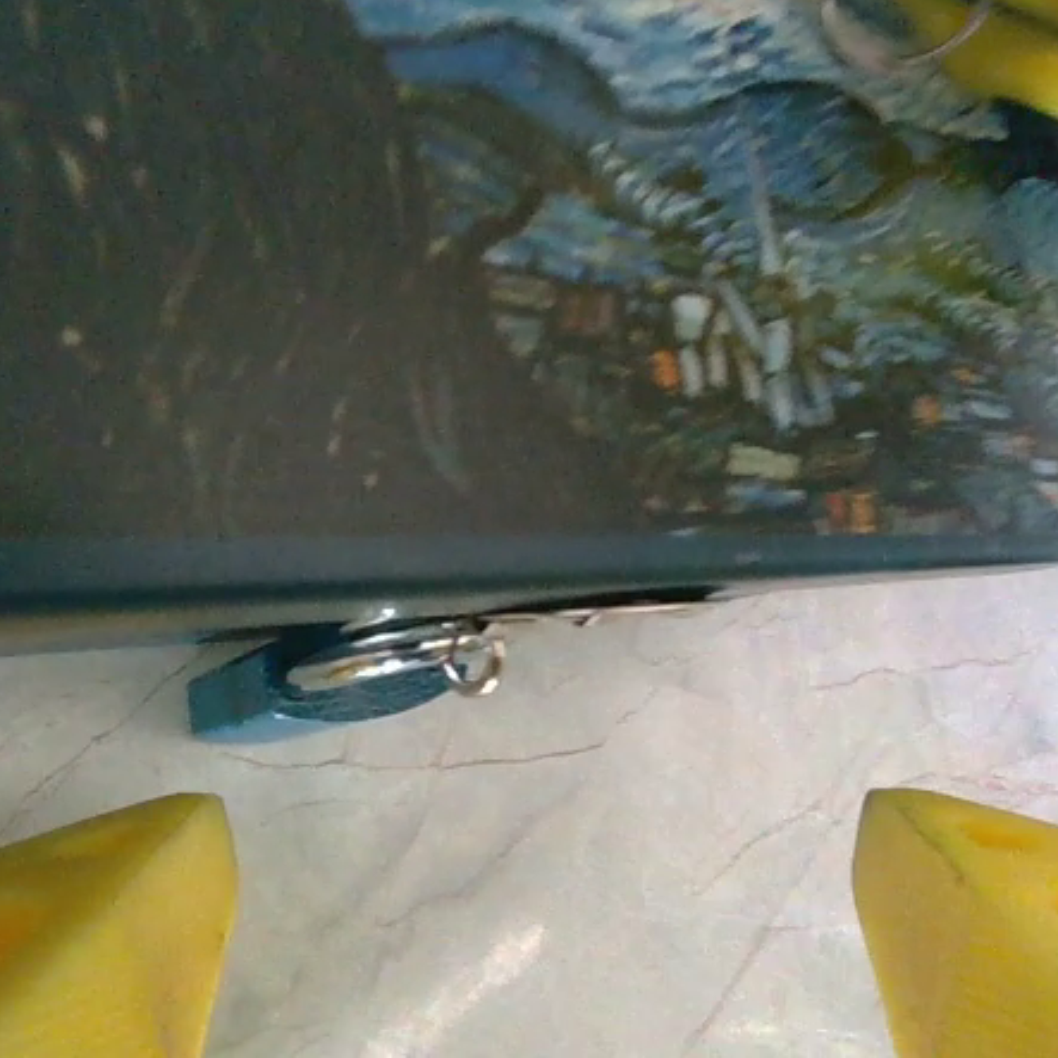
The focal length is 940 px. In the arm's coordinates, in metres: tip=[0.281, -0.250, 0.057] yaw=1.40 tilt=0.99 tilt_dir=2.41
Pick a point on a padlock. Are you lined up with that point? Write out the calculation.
Padlock: pixel (299, 681)
Where the gripper would land, going straight down: (352, 836)
Offset right in the picture ≈ -0.019 m
Offset up in the picture ≈ 0.016 m
Picture right, in the arm's axes = (cos(yaw), sin(yaw)) = (cos(1.40), sin(1.40)) = (0.170, 0.985)
Picture up, in the arm's axes = (-sin(yaw), cos(yaw)) = (-0.985, 0.170)
Move = offset right × picture right + offset up × picture up = -0.019 × (0.170, 0.985) + 0.016 × (-0.985, 0.170) = (-0.019, -0.016) m
Target = tip + move = (0.281, -0.250) + (-0.019, -0.016) = (0.262, -0.266) m
Length of the move = √((-0.019)² + (-0.016)²) = 0.025 m
Lined up (within 0.02 m)? 0.025 ≥ 0.02, so no
